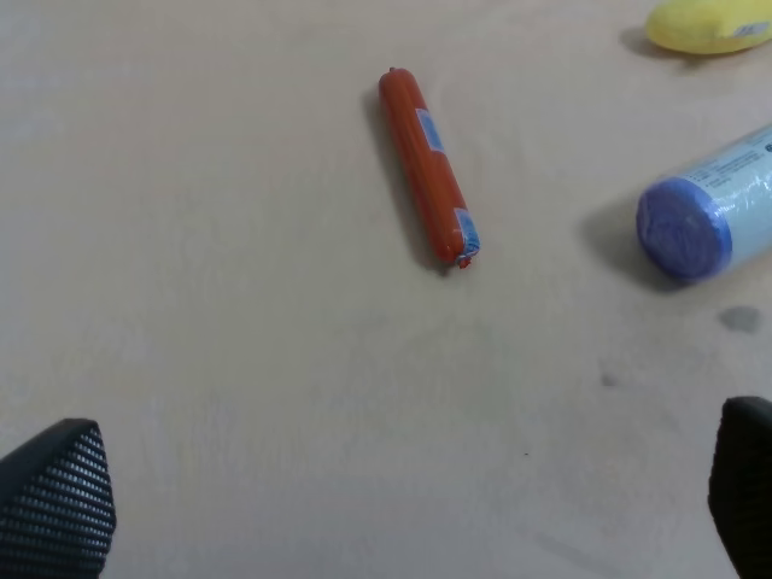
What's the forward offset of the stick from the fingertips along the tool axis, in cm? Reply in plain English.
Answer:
The axial distance from the jaws to the stick is 35.0 cm.
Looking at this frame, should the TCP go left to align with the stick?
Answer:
No
